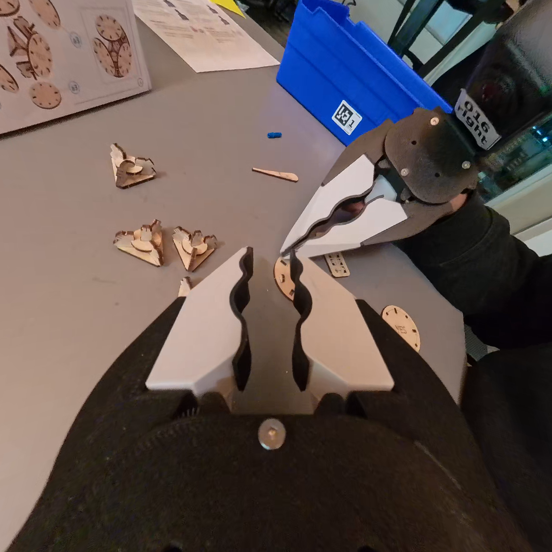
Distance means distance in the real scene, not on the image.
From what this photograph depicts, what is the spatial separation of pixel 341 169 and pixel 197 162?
134 mm

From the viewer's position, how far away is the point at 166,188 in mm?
191

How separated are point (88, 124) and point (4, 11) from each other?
0.199 feet

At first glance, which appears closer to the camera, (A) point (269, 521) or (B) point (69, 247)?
(A) point (269, 521)

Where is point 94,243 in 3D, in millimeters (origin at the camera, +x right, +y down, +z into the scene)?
(-115, -21, 147)

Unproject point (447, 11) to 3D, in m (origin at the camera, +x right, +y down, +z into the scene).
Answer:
(3.179, -4.892, 4.286)

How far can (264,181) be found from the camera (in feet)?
0.83

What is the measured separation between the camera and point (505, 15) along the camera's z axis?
980 millimetres

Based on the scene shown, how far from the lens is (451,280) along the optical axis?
29.9cm

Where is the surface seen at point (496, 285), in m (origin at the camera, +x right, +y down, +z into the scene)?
(0.271, 0.012, 0.286)

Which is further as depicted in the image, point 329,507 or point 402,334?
point 402,334

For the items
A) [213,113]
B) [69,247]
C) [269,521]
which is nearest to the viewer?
[269,521]

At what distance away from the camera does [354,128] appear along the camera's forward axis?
0.37 metres

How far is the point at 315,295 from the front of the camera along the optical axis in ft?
0.32

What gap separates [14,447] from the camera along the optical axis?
0.10 m

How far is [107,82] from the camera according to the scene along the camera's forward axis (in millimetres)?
193

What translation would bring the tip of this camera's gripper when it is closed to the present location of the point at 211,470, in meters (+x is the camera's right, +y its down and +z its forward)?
(-0.013, 0.052, -0.108)

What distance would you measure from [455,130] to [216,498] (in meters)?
0.24

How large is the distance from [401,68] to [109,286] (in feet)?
1.95

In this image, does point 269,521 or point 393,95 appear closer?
point 269,521

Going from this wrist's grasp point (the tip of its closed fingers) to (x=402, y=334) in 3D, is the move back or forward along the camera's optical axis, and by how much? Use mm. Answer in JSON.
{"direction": "forward", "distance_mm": 84}

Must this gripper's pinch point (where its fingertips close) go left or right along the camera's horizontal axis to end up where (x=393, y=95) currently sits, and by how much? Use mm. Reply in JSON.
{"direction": "right", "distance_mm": 159}

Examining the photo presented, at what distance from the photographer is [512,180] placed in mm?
3454

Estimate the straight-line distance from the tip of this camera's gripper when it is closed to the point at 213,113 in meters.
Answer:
0.22

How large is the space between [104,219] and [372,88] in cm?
37.3

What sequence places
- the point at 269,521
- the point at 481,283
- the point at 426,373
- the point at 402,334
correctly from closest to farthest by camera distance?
the point at 269,521 < the point at 426,373 < the point at 402,334 < the point at 481,283
